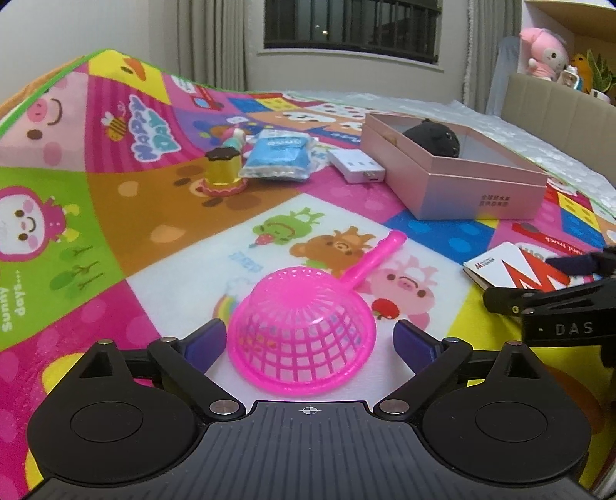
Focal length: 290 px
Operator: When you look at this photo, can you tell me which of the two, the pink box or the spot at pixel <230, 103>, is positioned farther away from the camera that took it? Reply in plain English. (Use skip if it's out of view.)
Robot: Of the pair the pink box and the spot at pixel <230, 103>, the one farther out is the spot at pixel <230, 103>.
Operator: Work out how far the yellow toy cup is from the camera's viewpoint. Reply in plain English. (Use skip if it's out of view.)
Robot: The depth of the yellow toy cup is 294 millimeters.
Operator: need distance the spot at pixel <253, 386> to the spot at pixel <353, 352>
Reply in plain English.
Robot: The real-world distance between the spot at pixel <253, 386> and the spot at pixel <353, 352> is approximately 50 millimeters.
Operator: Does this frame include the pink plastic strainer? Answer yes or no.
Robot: Yes
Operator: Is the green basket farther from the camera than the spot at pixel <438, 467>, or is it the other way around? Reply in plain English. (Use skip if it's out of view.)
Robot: skip
